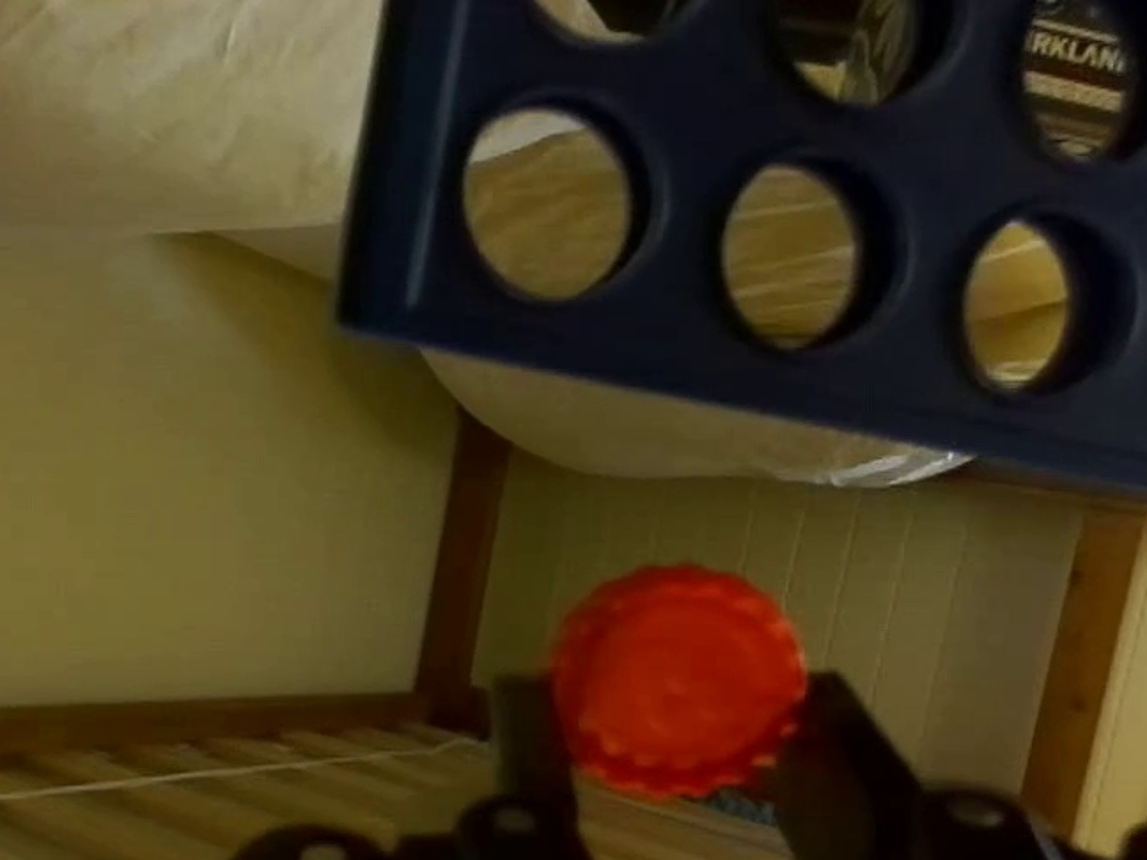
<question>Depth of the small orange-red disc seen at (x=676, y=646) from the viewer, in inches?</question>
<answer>6.2 inches.</answer>
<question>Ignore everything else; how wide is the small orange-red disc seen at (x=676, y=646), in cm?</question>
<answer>3.0 centimetres.</answer>
